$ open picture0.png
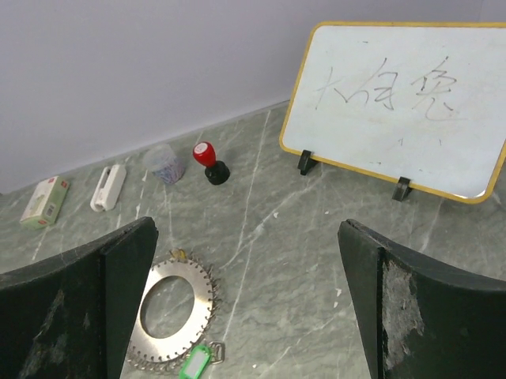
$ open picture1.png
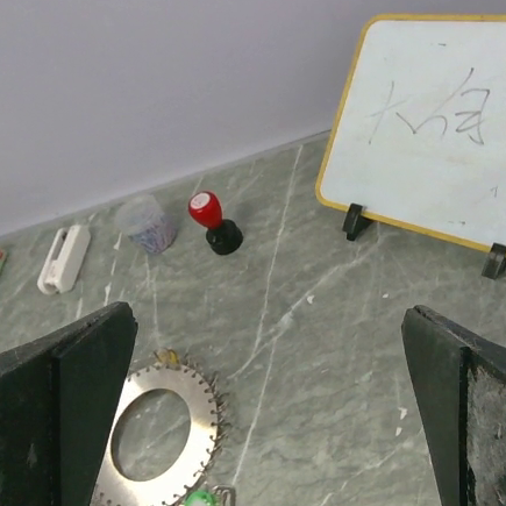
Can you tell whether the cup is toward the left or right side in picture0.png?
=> left
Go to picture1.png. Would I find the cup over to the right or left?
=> left
